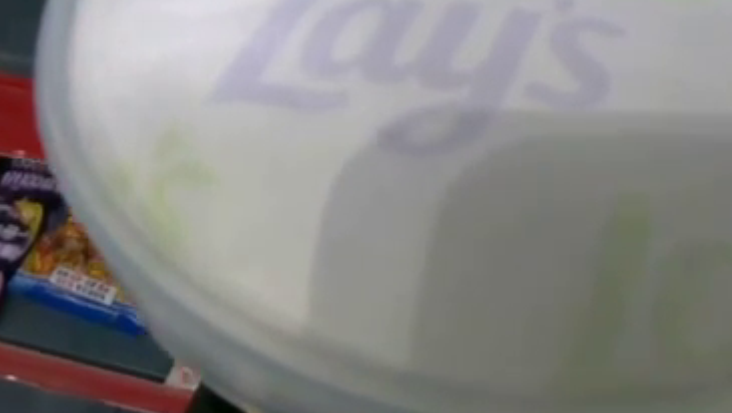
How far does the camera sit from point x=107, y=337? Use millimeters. 680 mm
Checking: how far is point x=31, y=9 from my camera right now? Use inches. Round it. 13 in
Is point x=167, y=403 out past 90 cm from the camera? nope
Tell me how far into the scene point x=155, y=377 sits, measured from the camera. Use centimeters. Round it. 66 cm
